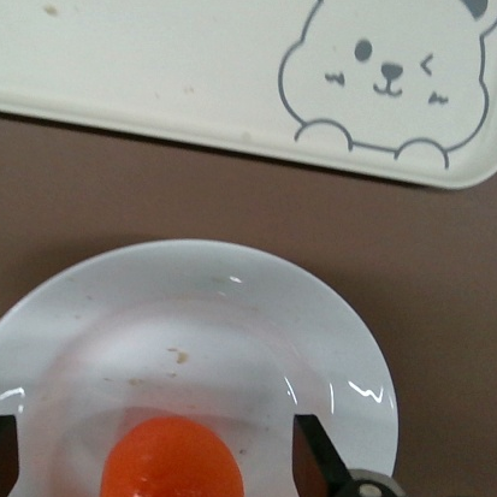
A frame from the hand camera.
Which direction and how far sideways to align the fingertips with the plate located at (x=218, y=333)? In cm, please. Just the number. Use signs: + is left.
Answer: -2.7
how far forward must the claw go to be level with the cream rectangular bear-print tray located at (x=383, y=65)
In cm, please. Just the number.
Answer: 8.5
Fingertips to the orange: how far? In cm, please. Just the number.
Answer: 4.4
Project the fingertip-to-plate located at (x=218, y=333) vector onto the approach axis: how long is it? In cm, please. Just the number.
Answer: 8.2
How far should the hand move laterally to line up with the cream rectangular bear-print tray? In cm, please. Just the number. Positive means left.
Answer: -11.1
